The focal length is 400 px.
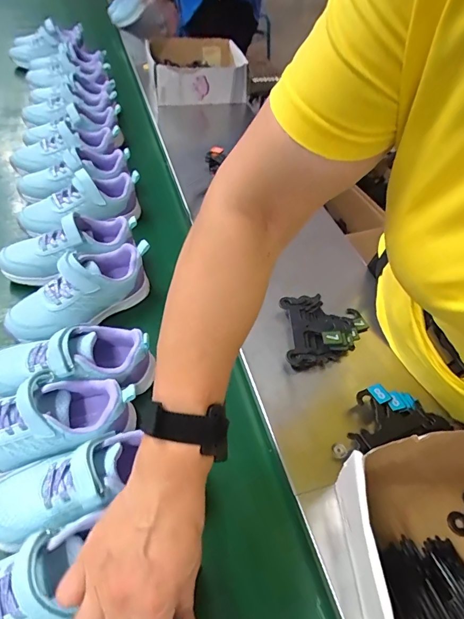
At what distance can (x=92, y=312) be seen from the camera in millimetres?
513

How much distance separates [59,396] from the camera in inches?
15.91

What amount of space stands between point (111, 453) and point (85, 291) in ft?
0.722

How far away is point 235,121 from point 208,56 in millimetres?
224

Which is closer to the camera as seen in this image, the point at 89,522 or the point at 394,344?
the point at 89,522

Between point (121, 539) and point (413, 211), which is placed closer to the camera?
point (413, 211)

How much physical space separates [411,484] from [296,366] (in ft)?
0.555

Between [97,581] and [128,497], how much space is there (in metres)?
0.052

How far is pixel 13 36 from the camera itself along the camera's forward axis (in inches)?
50.96

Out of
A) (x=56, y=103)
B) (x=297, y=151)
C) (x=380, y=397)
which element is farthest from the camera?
(x=56, y=103)

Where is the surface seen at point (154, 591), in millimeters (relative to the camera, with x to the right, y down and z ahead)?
(-50, 180, 255)

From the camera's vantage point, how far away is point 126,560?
0.859ft

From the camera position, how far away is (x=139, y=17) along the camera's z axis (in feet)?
4.640

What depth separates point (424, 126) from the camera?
210 mm

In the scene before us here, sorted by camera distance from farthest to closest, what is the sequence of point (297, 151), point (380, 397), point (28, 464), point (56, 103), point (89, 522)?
point (56, 103) → point (380, 397) → point (28, 464) → point (89, 522) → point (297, 151)

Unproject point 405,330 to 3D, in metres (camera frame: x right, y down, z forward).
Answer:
(0.191, 0.023, 0.440)

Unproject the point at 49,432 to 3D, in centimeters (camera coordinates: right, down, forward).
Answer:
(-17.0, 11.4, 37.2)

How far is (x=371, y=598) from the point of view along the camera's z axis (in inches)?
13.01

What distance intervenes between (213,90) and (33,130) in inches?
16.71

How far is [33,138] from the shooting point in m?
0.809

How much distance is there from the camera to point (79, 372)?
420 millimetres

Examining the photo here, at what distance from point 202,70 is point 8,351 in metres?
0.792
